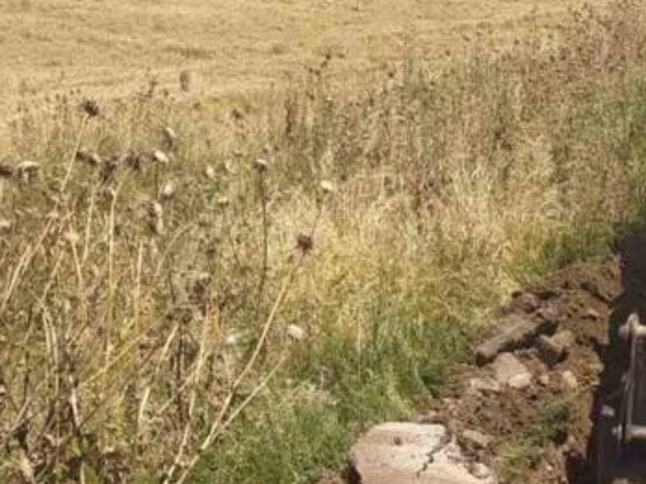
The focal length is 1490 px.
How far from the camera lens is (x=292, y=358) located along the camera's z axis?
6.24 m

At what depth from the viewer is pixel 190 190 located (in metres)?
7.11

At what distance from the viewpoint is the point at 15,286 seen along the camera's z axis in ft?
12.9

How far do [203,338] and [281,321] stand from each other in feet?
7.50

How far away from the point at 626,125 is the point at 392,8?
26160 mm

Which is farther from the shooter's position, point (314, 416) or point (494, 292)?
point (494, 292)

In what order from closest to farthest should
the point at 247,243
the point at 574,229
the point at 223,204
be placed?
the point at 223,204
the point at 247,243
the point at 574,229

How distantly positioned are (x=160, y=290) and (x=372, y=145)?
13.1 feet

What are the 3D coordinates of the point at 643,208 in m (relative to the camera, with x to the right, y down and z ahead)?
(1.97, -0.21, 9.07)

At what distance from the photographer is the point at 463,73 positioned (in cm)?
1156

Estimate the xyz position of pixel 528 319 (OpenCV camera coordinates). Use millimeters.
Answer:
(979, 374, 7133)

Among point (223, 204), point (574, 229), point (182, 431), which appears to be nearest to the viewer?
point (182, 431)

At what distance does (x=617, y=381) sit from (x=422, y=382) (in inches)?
50.4

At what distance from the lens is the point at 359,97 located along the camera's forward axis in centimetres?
1109

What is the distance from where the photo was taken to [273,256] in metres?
6.75

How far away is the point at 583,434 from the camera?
6.53m

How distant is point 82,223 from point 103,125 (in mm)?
1900

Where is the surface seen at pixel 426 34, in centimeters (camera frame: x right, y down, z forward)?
(186, -375, 2712)

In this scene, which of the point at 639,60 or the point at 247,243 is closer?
the point at 247,243

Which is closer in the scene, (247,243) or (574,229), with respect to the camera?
(247,243)

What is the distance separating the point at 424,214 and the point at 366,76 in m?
8.58

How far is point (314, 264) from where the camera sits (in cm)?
678

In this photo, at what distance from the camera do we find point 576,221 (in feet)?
28.1
